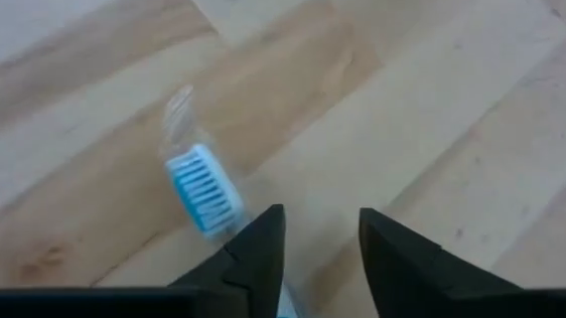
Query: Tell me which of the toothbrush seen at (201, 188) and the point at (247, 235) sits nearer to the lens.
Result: the point at (247, 235)
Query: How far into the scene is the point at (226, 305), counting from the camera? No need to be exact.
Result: 2 in
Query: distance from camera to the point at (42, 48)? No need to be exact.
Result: 5 in
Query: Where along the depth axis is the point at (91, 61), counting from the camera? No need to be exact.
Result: 5 in
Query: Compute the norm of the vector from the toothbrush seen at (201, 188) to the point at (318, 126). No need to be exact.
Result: 2 in
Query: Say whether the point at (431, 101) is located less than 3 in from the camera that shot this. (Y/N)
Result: N
